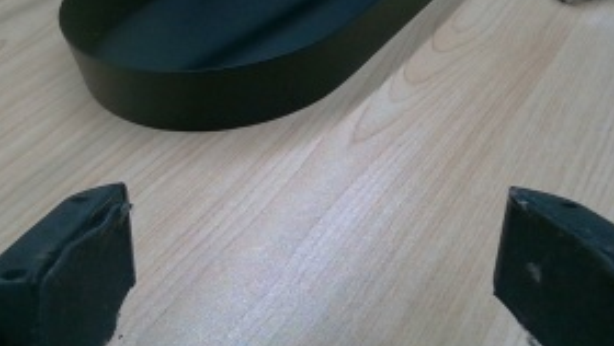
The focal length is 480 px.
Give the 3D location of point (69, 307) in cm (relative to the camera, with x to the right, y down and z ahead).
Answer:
(-3.5, 2.0, 6.7)

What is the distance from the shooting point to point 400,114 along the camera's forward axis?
20.2cm

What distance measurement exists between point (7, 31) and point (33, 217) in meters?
0.168

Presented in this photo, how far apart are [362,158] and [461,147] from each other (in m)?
0.038

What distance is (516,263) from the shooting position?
9.0 cm

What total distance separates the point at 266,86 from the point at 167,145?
1.89 inches

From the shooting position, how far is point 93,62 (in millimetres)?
192

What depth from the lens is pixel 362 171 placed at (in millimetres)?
180

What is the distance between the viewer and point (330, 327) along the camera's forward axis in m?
0.136

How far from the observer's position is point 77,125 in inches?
8.18

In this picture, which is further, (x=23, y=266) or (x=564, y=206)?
(x=564, y=206)

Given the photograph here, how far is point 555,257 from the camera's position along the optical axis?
0.080 meters

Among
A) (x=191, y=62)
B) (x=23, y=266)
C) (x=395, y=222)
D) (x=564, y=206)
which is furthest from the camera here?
(x=191, y=62)

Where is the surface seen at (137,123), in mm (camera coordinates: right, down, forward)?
(-76, -22, 206)

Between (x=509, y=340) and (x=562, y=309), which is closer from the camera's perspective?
(x=562, y=309)

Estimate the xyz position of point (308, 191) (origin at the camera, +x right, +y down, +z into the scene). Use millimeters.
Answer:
(0, 7, 174)

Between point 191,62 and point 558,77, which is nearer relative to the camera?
point 558,77

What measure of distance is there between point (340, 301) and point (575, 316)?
7.4 centimetres

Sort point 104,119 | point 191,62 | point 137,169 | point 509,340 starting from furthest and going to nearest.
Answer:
point 191,62 > point 104,119 > point 137,169 > point 509,340

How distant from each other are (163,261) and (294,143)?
71 mm

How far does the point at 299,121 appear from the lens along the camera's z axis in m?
0.202

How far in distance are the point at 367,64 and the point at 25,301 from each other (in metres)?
0.194

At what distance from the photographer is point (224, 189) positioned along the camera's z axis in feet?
0.579
